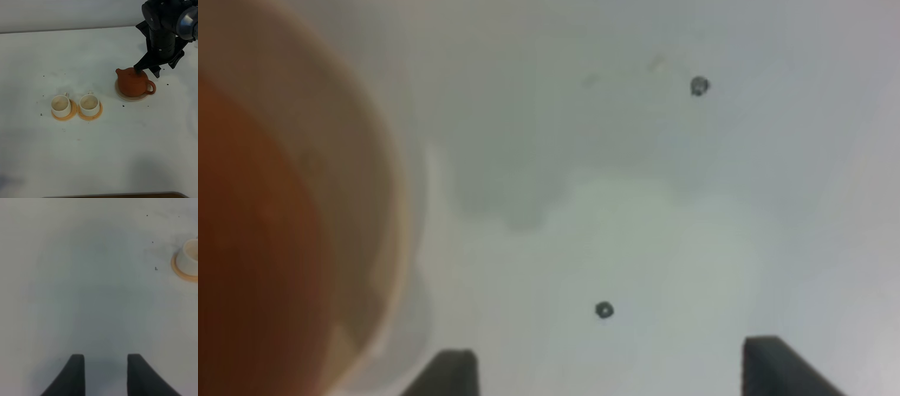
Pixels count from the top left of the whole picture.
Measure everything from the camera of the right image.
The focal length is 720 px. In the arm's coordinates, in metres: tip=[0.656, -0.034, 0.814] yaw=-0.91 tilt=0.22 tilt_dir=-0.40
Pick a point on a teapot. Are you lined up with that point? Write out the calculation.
Teapot: at (246, 300)
Where the gripper would land: (537, 256)
Error right in the image ≈ -0.063 m
Error up in the image ≈ -0.004 m
Image right, in the arm's axes = (cos(yaw), sin(yaw)) = (cos(-0.91), sin(-0.91)) = (0.614, -0.790)
Image up, in the arm's axes = (-sin(yaw), cos(yaw)) = (0.790, 0.614)
Move = error right × image right + error up × image up = -0.063 × (0.614, -0.790) + (-0.004) × (0.790, 0.614) = (-0.042, 0.047) m
Target = tip + move = (0.656, -0.034) + (-0.042, 0.047) = (0.614, 0.013) m
Length of the move = √((-0.042)² + 0.047²) = 0.063 m
Lined up (within 0.02 m)? 0.063 ≥ 0.02, so no
